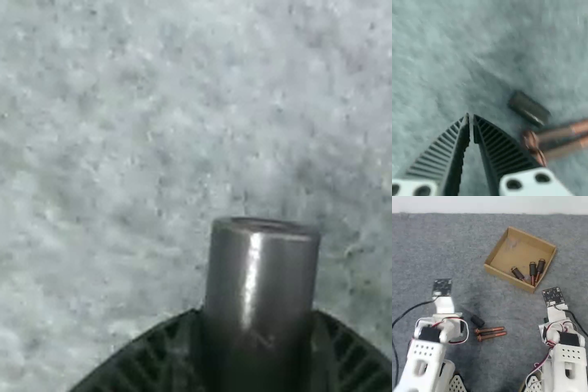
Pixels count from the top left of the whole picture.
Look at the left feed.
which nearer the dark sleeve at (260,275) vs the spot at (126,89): dark sleeve at (260,275)
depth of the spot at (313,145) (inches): 5.5
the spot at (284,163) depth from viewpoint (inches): 5.5
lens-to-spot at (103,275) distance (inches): 5.5
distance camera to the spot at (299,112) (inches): 5.5
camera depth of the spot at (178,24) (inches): 5.5
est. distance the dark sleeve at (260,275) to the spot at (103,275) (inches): 1.5
